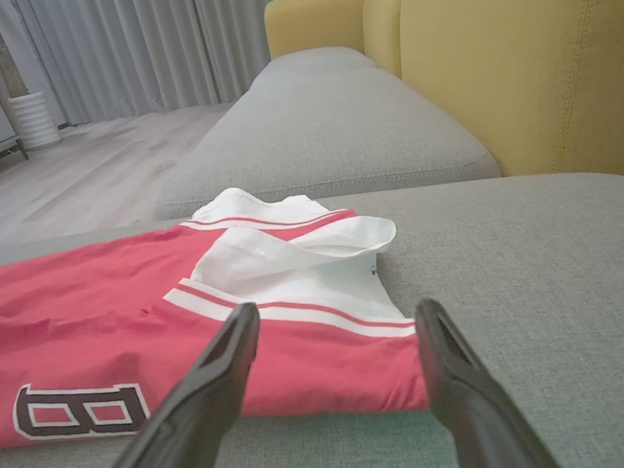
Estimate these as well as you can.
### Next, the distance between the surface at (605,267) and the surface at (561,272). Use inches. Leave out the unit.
1.2

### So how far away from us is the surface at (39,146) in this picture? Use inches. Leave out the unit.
117.7

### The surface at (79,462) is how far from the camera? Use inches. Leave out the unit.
6.7

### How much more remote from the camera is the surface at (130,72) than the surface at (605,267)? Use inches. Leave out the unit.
130.1

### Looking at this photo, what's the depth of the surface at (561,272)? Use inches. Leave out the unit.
9.5

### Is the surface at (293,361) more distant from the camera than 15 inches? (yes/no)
No

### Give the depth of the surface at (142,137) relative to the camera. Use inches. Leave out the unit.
109.3

